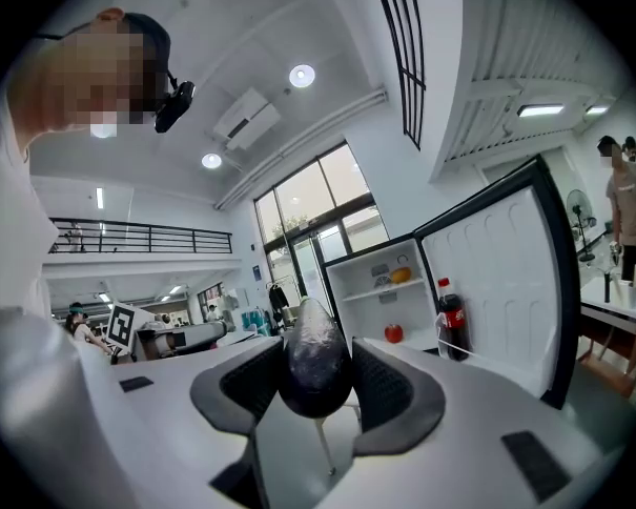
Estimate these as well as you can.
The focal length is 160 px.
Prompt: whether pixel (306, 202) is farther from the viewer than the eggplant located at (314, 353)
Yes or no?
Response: yes

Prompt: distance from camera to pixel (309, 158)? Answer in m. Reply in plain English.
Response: Along the camera's viewing axis, pixel (309, 158) is 4.07 metres out.

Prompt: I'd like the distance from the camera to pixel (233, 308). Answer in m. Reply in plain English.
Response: Pixel (233, 308) sits 4.55 metres from the camera.

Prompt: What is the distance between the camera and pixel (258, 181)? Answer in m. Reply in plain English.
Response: Relative to the camera, pixel (258, 181) sits at a depth of 4.47 metres.

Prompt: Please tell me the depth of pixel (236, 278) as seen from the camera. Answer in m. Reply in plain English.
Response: The z-distance from the camera to pixel (236, 278) is 4.98 metres.

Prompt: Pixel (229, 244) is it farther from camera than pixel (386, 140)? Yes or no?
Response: yes

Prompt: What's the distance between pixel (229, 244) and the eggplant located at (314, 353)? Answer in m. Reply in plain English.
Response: The actual distance between pixel (229, 244) and the eggplant located at (314, 353) is close to 5.71 metres.

